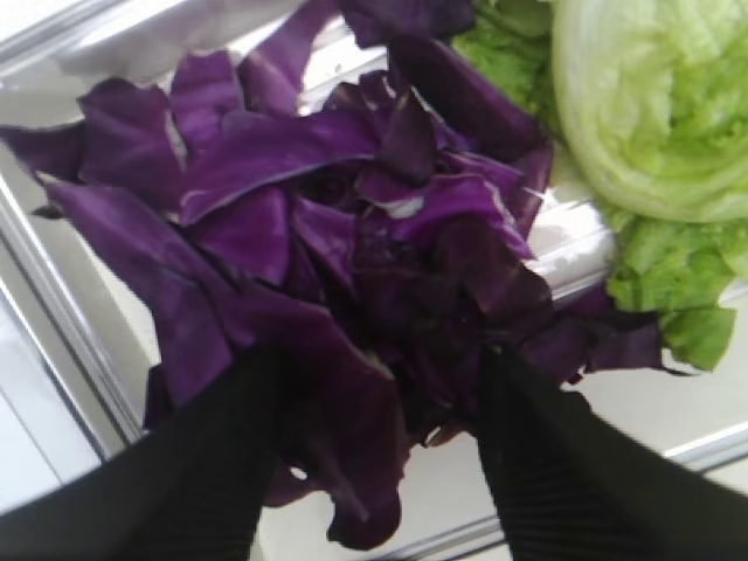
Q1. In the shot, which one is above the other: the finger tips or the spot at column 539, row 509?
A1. The finger tips

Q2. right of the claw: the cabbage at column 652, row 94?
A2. Yes

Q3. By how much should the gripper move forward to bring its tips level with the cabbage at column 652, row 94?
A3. ~2.2cm

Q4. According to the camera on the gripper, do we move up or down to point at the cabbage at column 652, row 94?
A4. Up

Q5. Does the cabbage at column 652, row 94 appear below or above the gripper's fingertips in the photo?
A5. Above

